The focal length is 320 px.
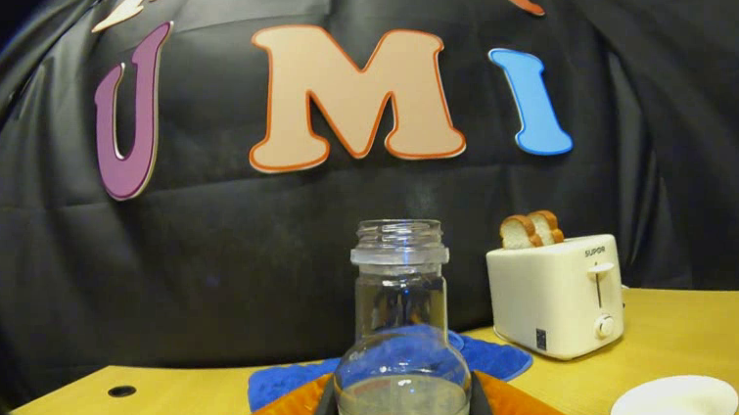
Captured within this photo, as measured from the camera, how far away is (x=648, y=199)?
1.848 feet

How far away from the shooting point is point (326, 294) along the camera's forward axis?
1.395 ft

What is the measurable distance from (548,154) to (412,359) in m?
0.571

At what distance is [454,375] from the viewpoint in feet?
0.317

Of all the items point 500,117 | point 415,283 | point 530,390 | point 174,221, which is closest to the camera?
point 415,283

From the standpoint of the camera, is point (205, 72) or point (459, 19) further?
point (459, 19)

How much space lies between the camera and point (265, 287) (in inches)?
16.18

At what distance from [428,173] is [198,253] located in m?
0.368

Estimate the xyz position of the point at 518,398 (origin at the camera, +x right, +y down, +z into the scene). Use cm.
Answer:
(5.5, 8.2, 8.7)

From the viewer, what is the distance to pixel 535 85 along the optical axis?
0.557 metres

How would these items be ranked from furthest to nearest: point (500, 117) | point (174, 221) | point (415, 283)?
1. point (500, 117)
2. point (174, 221)
3. point (415, 283)

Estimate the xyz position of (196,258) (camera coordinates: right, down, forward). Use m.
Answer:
(-0.252, 0.076, 0.397)

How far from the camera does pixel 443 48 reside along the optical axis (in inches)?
20.49

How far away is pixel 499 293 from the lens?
0.415m

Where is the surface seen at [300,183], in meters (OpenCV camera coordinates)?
(-0.097, -0.039, 0.435)

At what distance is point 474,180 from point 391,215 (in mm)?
156

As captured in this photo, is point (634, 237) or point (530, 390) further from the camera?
point (634, 237)

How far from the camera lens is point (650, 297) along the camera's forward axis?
1.316 ft

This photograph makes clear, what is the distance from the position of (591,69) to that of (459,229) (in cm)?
70.0

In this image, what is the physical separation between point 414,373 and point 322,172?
379mm

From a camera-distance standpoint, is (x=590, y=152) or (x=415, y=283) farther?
(x=590, y=152)

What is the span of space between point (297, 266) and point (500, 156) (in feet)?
1.278

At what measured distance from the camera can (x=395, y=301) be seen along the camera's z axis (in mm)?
101
